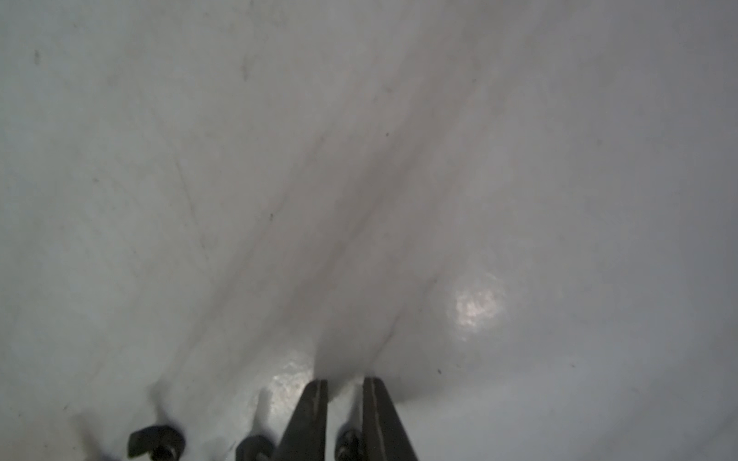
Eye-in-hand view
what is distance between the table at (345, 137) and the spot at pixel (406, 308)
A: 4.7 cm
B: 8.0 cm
A: 4.7 cm
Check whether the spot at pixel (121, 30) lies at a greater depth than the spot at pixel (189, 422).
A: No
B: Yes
A: No
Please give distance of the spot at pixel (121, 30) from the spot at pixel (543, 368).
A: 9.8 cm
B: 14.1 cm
B: 14.1 cm
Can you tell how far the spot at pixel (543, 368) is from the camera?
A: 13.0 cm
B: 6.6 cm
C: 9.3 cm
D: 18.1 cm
C: 9.3 cm
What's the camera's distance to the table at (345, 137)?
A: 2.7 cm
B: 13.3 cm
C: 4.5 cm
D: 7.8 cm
D: 7.8 cm
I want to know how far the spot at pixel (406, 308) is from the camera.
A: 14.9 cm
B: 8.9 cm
B: 8.9 cm
